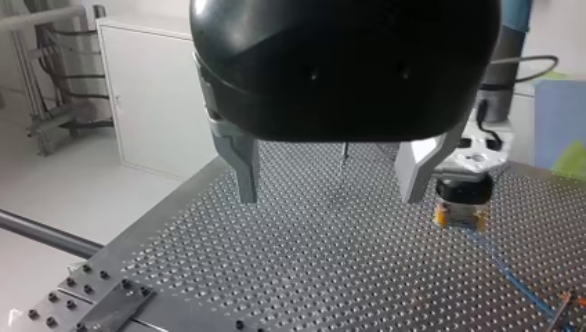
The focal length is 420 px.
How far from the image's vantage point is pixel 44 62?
2.139 metres

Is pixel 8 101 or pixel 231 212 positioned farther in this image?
pixel 8 101

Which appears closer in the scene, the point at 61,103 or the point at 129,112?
the point at 129,112

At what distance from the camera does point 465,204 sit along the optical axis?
0.579m

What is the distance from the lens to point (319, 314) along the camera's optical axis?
0.559 meters

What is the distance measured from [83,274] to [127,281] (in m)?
0.068

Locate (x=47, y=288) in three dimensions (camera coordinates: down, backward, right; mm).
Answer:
(399, -1539, -914)

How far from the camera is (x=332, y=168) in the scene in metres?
0.903

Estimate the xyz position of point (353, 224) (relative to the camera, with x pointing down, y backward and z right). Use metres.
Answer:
(0.080, -0.733, 0.097)

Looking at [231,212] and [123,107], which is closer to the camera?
[231,212]

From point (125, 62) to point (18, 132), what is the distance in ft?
3.452

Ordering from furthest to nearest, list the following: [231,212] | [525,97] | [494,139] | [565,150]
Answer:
[525,97], [565,150], [231,212], [494,139]

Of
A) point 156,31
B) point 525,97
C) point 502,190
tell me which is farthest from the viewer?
point 156,31

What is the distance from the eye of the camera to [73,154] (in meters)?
2.254

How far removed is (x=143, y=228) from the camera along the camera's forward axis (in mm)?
685

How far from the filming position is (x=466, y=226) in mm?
604

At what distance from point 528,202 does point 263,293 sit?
57.5cm

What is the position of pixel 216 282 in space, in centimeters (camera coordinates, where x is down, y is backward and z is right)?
(14.7, -59.5, -11.5)

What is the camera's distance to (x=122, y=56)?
184.6 centimetres

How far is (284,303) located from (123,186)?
5.512ft

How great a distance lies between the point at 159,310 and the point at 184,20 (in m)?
1.659

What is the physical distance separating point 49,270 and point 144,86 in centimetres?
85.6

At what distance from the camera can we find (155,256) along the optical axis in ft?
2.074
